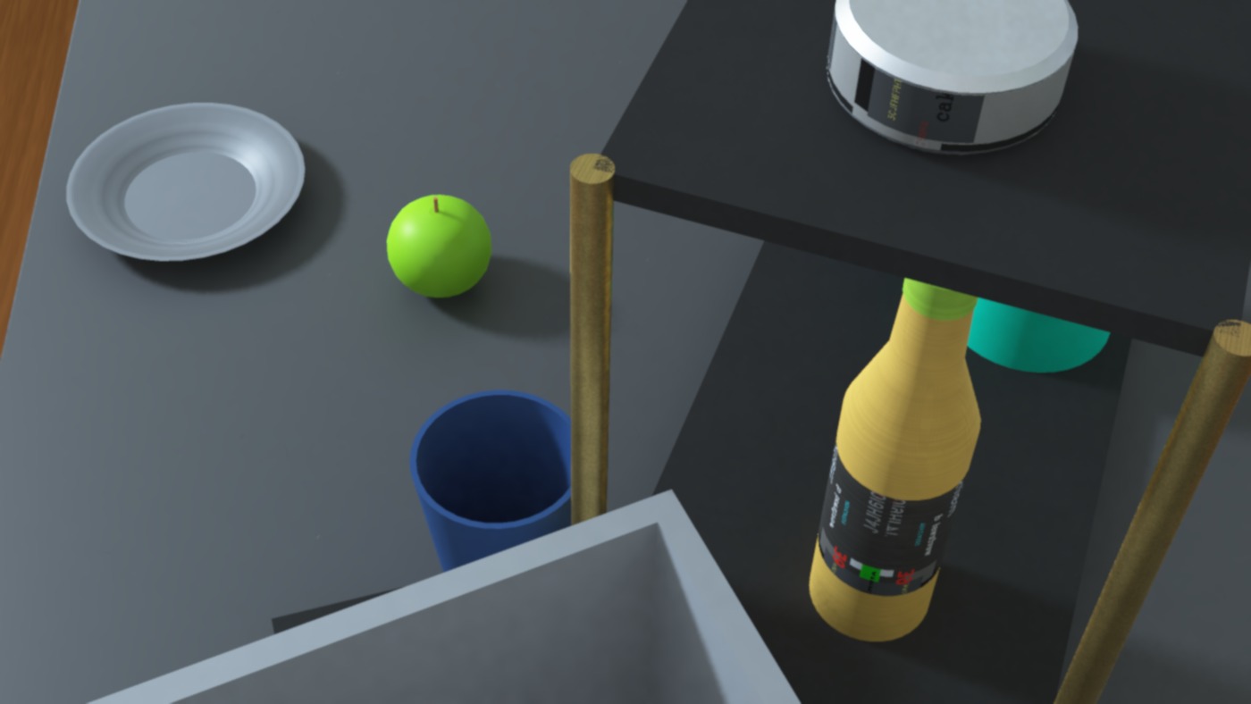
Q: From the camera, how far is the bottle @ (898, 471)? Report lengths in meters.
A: It's about 0.700 metres away.
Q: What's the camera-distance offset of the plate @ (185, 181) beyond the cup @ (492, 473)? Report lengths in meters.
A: Looks like 0.204 metres.
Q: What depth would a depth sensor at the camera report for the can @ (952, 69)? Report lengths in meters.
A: Roughly 0.552 metres.
